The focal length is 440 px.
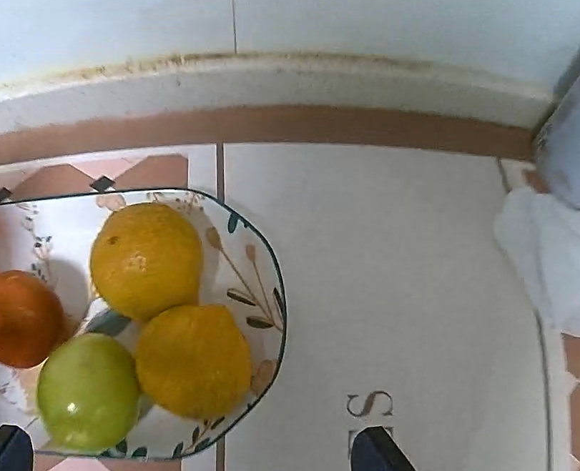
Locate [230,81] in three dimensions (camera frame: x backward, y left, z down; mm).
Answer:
(-305, 38, -112)

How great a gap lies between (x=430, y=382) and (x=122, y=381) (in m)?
0.181

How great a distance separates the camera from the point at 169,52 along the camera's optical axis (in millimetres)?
288

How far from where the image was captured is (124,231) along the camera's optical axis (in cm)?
20.6

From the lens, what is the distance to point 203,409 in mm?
190

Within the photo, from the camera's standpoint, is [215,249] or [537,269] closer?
[215,249]

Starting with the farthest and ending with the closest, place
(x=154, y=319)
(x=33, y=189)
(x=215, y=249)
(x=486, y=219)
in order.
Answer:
1. (x=486, y=219)
2. (x=33, y=189)
3. (x=215, y=249)
4. (x=154, y=319)

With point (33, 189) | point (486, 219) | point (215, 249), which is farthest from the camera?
point (486, 219)

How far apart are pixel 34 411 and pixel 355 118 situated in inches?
11.99

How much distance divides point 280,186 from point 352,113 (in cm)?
9.1

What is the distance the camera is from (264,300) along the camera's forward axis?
0.243 meters

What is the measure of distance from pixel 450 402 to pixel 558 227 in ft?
0.554

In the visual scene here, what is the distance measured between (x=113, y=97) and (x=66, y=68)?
4.3cm

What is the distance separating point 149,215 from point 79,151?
13.7 centimetres

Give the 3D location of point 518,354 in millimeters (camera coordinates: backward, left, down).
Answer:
(-270, -162, 72)

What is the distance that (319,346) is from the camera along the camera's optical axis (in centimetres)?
25.7

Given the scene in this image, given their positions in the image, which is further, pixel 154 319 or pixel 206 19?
pixel 206 19

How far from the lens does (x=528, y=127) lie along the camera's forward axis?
1.187ft

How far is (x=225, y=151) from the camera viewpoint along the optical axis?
0.312 meters

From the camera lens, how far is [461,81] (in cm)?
31.9

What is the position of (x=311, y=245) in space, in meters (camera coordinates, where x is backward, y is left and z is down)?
(-0.286, -0.014, 0.006)

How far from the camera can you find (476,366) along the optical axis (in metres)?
0.263

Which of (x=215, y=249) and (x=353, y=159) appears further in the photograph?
(x=353, y=159)
